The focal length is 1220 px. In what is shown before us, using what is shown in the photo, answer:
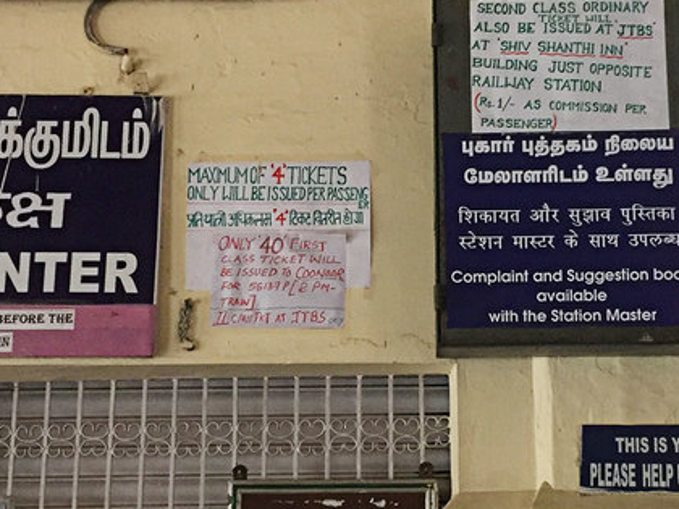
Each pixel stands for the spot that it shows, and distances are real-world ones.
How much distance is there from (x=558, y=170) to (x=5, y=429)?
192 centimetres

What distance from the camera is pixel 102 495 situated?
389cm

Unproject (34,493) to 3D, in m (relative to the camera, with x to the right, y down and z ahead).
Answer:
(-0.94, 0.74, 3.90)

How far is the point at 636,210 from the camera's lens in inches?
130

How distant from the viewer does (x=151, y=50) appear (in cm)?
376

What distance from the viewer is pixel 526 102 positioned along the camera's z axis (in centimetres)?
342

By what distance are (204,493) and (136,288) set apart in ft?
2.38

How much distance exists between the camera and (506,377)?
11.4 ft

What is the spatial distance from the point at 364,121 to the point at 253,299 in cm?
63

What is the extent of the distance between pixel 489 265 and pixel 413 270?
12.5 inches

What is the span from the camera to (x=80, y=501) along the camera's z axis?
390 centimetres

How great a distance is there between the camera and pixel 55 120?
3.71m

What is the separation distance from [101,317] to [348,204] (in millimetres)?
777

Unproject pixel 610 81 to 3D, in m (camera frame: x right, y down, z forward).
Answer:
(0.77, -0.49, 3.42)

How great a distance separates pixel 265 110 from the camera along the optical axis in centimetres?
369

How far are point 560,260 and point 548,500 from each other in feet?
2.17

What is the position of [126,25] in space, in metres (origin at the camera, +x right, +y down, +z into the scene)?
(-0.64, -0.70, 3.78)

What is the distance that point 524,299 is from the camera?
328cm
